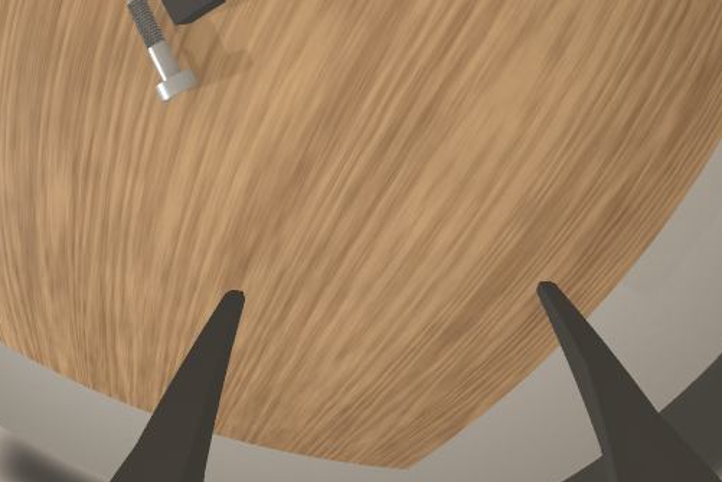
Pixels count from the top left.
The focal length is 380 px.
Q1. For alignment with the bolt, what lateral step should the arm take? (Unit: mm) Leave out the unit. Count right as positive.
A1. -150

Q2. How far does the hand have to reach forward to get level with the bolt? (Unit: mm) Leave out the unit.
A2. 177

Q3. Estimate the left/right move needed to align the gripper with the surface at (150, 308). (Unit: mm) Leave out the unit. Count right as positive.
A3. -243

Q4. How far should the end effector advance along its axis to be level with the surface at (150, 308)? (Unit: mm) Leave out the unit.
A4. 189

Q5. How far am I from the surface at (59, 111), measured at the fingertips? (Unit: mm) Leave out the unit.
A5. 336

